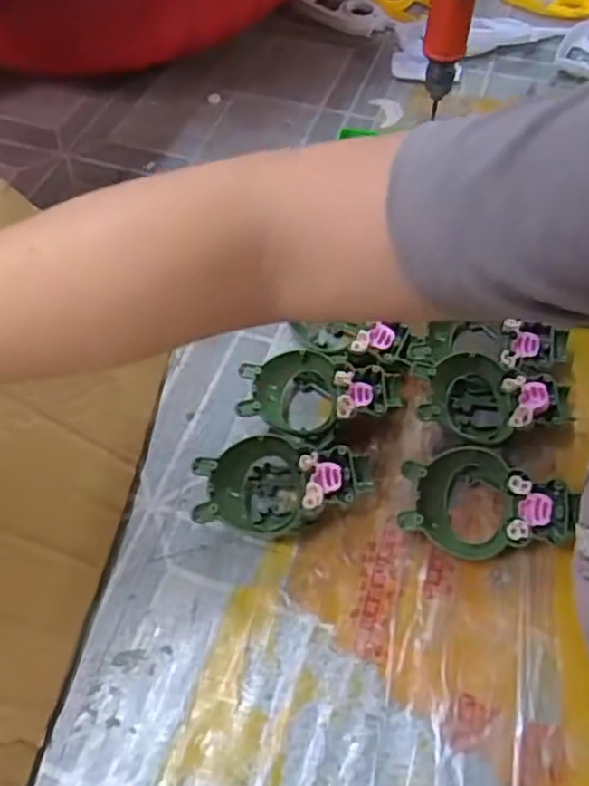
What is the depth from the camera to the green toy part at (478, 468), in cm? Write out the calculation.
Edge pixels: (403, 465), (567, 542)
Real size across the view ≈ 10.6 cm
Apparent size = sqrt((567 - 403)^2 + (542 - 465)^2) = 181 px
Focal length ≈ 660 px
Distance from the camera = focal length * real size / apparent size = 660 * 10.6 / 181 = 38.7 cm
